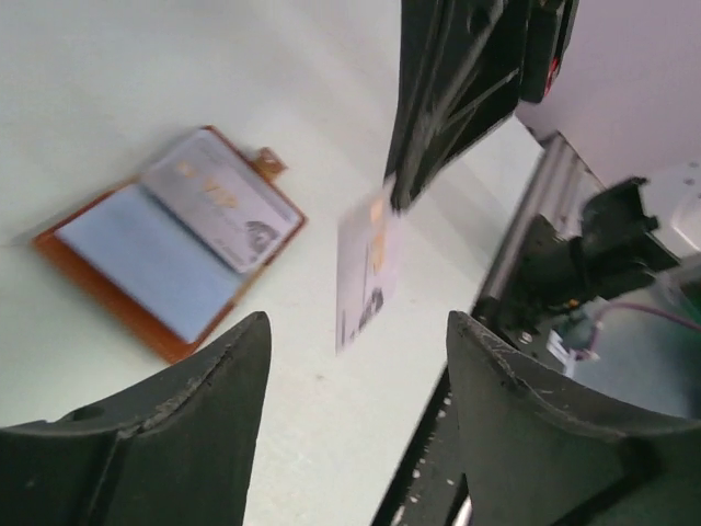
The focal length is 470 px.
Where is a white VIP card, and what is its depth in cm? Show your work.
Position in the image: (204, 183)
Edge pixels: (169, 151), (276, 249)
Size in the image = √((276 − 169)² + (249 − 151)²) = 145 px
Actual size ≈ 9.5 cm
Depth = focal length × actual size / size in the image = 470 × 9.5 / 145 = 30.8 cm
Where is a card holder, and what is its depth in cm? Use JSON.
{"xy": [84, 273], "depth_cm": 25.4}
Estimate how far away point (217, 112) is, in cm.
36.8
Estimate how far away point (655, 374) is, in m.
0.60
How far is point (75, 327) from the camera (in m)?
0.26
